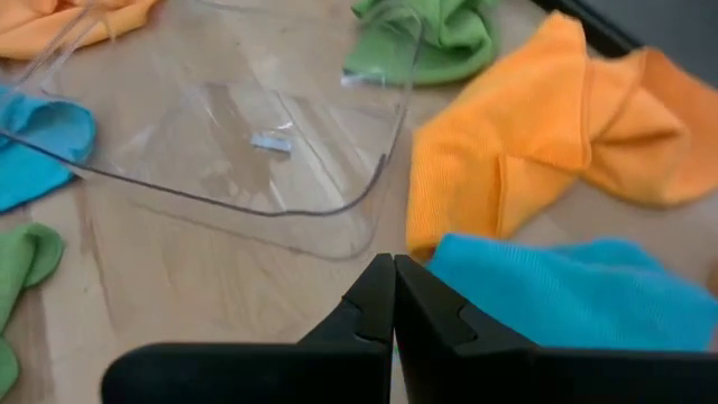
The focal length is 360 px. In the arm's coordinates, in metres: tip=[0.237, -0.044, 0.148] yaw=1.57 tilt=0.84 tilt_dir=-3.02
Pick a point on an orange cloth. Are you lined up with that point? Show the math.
Orange cloth: at (564, 117)
Going straight down, the gripper lands at: (406, 335)
Error right in the image ≈ 0.135 m
Error up in the image ≈ 0.159 m
Image right, in the arm's axes = (cos(yaw), sin(yaw)) = (cos(1.57), sin(1.57)) = (0.001, 1.000)
Image up, in the arm's axes = (-sin(yaw), cos(yaw)) = (-1.000, 0.001)
Move = error right × image right + error up × image up = 0.135 × (0.001, 1.000) + 0.159 × (-1.000, 0.001) = (-0.159, 0.135) m
New position = tip + move = (0.237, -0.044) + (-0.159, 0.135) = (0.078, 0.091) m
Length of the move = √((-0.159)² + 0.135²) = 0.209 m
Lined up (within 0.02 m)? 0.209 ≥ 0.02, so no
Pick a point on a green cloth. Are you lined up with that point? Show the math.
Green cloth: at (30, 246)
Going straight down, the gripper lands at: (406, 335)
Error right in the image ≈ -0.287 m
Error up in the image ≈ 0.066 m
Image right, in the arm's axes = (cos(yaw), sin(yaw)) = (cos(1.57), sin(1.57)) = (0.001, 1.000)
Image up, in the arm's axes = (-sin(yaw), cos(yaw)) = (-1.000, 0.001)
Move = error right × image right + error up × image up = -0.287 × (0.001, 1.000) + 0.066 × (-1.000, 0.001) = (-0.066, -0.287) m
New position = tip + move = (0.237, -0.044) + (-0.066, -0.287) = (0.171, -0.331) m
Length of the move = √((-0.066)² + (-0.287)²) = 0.294 m
Lined up (within 0.02 m)? 0.294 ≥ 0.02, so no
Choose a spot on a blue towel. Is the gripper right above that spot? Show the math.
Blue towel: at (587, 296)
Going straight down, the gripper lands at: (406, 335)
Error right in the image ≈ 0.091 m
Error up in the image ≈ 0.008 m
Image right, in the arm's axes = (cos(yaw), sin(yaw)) = (cos(1.57), sin(1.57)) = (0.001, 1.000)
Image up, in the arm's axes = (-sin(yaw), cos(yaw)) = (-1.000, 0.001)
Move = error right × image right + error up × image up = 0.091 × (0.001, 1.000) + 0.008 × (-1.000, 0.001) = (-0.008, 0.091) m
New position = tip + move = (0.237, -0.044) + (-0.008, 0.091) = (0.229, 0.047) m
Length of the move = √((-0.008)² + 0.091²) = 0.091 m
Lined up (within 0.02 m)? 0.091 ≥ 0.02, so no
